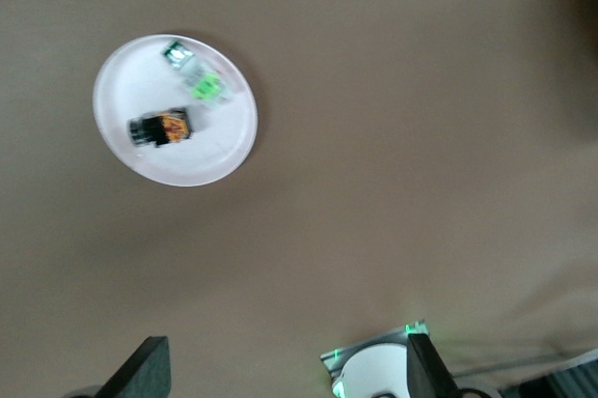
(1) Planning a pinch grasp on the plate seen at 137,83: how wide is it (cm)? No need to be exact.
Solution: 19 centimetres.
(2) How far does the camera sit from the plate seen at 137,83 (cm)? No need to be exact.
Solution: 47 centimetres.
